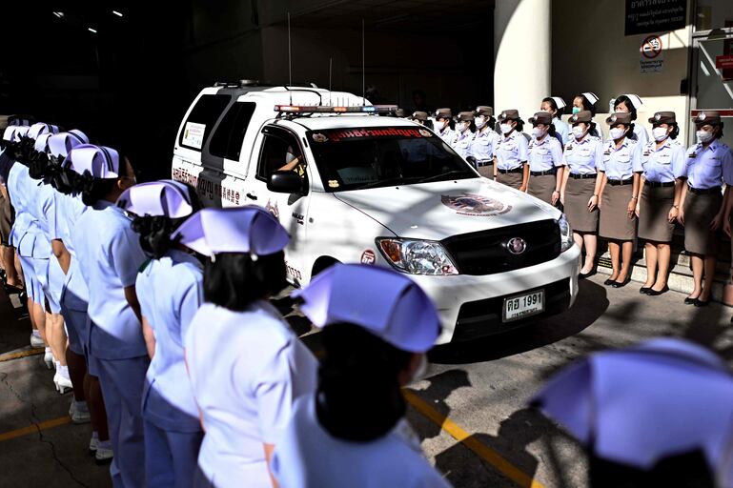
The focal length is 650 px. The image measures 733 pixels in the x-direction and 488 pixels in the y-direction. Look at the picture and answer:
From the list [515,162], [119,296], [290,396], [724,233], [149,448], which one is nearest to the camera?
[290,396]

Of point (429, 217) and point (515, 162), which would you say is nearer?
point (429, 217)

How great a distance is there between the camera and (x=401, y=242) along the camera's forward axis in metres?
4.67

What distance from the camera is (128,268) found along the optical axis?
305 cm

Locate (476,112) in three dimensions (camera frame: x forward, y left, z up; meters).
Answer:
(10.65, -1.81, 2.16)

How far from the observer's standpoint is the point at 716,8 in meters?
9.86

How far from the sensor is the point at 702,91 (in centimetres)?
1018

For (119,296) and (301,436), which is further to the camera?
(119,296)

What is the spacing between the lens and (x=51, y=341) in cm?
488

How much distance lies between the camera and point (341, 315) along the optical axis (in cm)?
145

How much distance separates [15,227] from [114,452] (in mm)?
2796

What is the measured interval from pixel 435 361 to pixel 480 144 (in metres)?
4.74

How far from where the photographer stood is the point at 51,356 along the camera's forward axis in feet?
17.6

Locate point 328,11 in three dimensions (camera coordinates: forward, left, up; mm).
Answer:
(15675, 926, 5638)

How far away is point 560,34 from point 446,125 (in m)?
3.62

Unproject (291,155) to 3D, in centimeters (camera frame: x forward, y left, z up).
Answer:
(615, 72, 84)

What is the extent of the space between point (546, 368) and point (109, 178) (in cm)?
338

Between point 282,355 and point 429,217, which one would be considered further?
point 429,217

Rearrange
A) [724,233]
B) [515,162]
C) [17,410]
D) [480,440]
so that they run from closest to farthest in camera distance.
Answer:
[480,440]
[17,410]
[724,233]
[515,162]

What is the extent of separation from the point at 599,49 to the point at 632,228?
19.7 ft

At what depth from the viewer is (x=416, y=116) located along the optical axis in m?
11.3

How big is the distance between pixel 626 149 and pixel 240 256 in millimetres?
5780

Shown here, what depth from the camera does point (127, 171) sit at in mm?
3738
